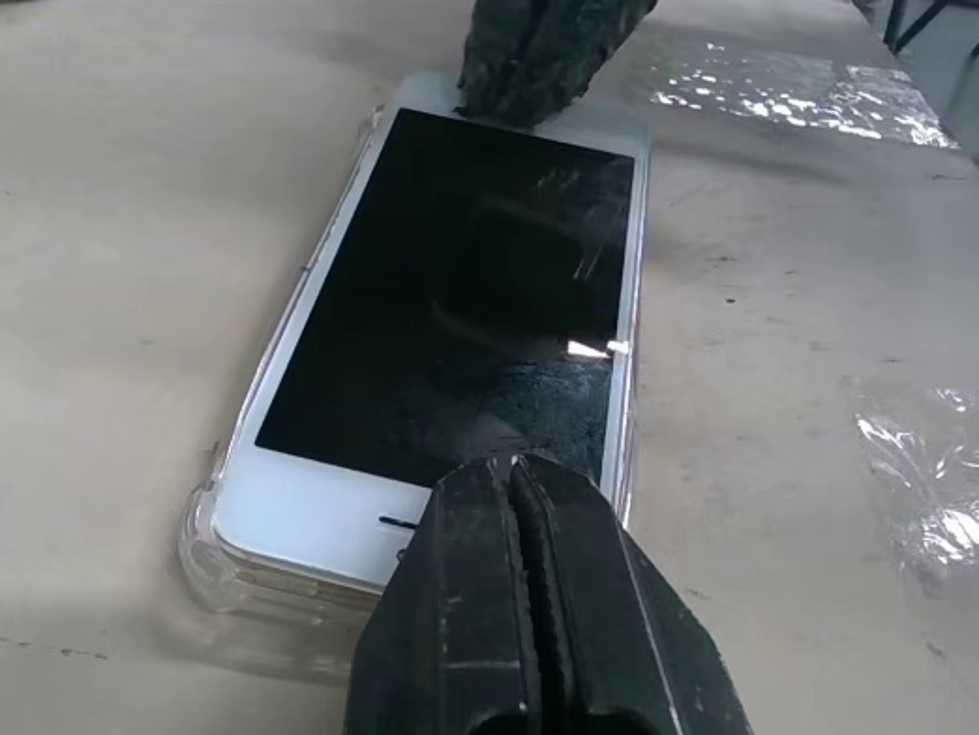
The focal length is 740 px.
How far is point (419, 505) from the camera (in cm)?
10.5
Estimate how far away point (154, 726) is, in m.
0.089
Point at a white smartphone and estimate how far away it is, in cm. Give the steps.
Pixel: (460, 323)
Endpoints: (290, 309), (632, 378)
Size in pixels = √((632 - 290)² + (378 - 309)²) = 349 px
Physical size ≈ 5.9 cm
Distance from the camera = focal length × physical size / size in pixels = 740 × 5.9 / 349 = 12.5 cm
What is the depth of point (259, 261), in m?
0.142
